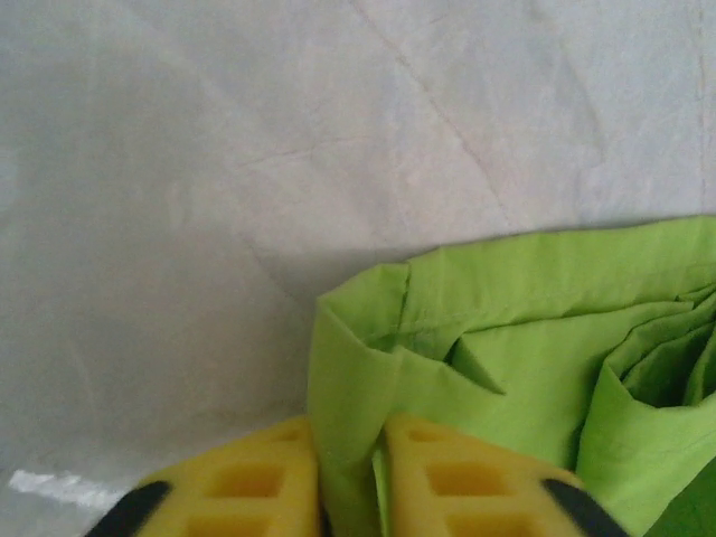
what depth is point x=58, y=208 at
Roughly 6.9 cm.
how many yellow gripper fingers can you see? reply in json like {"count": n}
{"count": 2}
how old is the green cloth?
can't tell its age from the photo.
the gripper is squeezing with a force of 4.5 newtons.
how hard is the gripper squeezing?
4.5 newtons
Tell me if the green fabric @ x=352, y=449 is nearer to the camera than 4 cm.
Nope.
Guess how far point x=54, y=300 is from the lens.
Roughly 7.2 cm.
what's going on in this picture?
a gripper with yellow fingers is pinching the edge of a folded green cloth lying on a pale greyish, creased surface.
